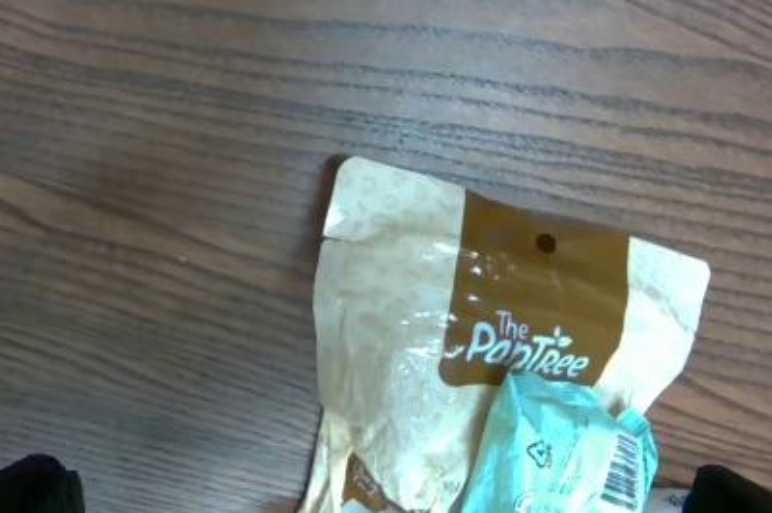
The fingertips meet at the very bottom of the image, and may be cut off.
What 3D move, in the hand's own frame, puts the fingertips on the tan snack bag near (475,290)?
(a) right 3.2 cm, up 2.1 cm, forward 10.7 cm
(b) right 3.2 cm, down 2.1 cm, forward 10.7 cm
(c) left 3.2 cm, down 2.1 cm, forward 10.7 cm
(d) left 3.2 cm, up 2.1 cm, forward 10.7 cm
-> (b) right 3.2 cm, down 2.1 cm, forward 10.7 cm
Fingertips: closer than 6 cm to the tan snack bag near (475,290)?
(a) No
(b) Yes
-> (a) No
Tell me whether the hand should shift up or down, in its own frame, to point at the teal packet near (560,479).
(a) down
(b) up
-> (a) down
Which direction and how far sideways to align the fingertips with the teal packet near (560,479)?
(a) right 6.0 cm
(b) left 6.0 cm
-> (a) right 6.0 cm
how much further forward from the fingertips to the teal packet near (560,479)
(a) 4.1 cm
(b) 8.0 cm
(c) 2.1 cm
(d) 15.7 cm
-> (b) 8.0 cm
